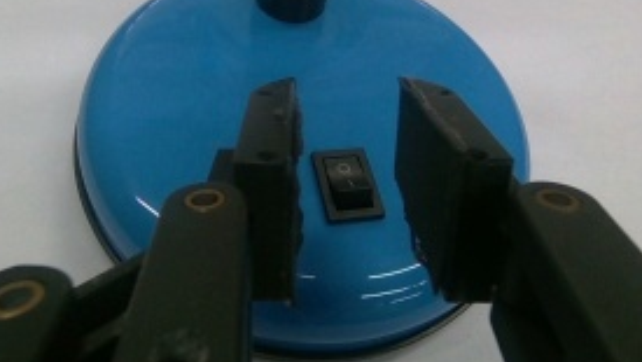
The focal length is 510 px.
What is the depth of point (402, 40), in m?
0.171
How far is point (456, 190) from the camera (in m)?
0.078
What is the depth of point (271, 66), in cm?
15.6
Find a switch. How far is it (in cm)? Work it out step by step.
Position in the image: (346, 181)
Endpoints: (320, 191), (372, 178)
Apparent size = sqrt((372 - 320)^2 + (191 - 178)^2) = 54 px
Actual size: about 1.4 cm
Depth = focal length * actual size / apparent size = 510 * 1.4 / 54 = 13.2 cm
